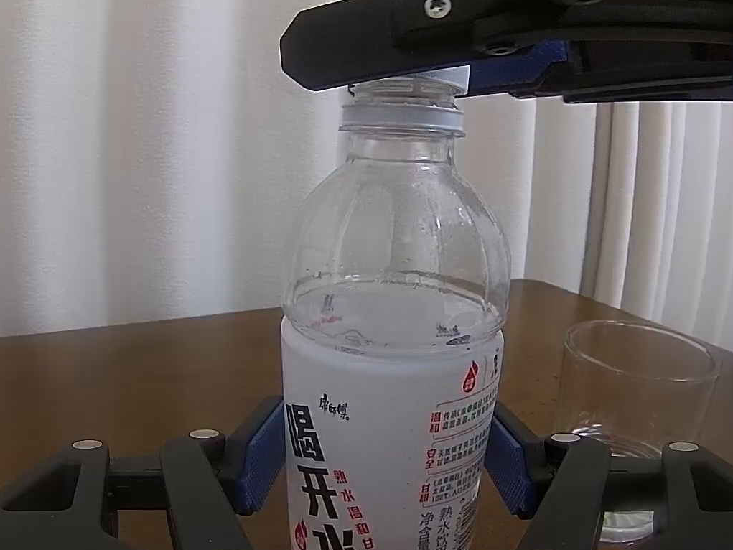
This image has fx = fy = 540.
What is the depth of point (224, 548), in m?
0.065
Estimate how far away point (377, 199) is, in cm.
11.9
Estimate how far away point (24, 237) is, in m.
0.396
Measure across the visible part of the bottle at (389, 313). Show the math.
True size ≈ 5.4 cm
Opposite edges: (284, 313), (505, 313)
Size in the image = 505 - 284 = 221 px
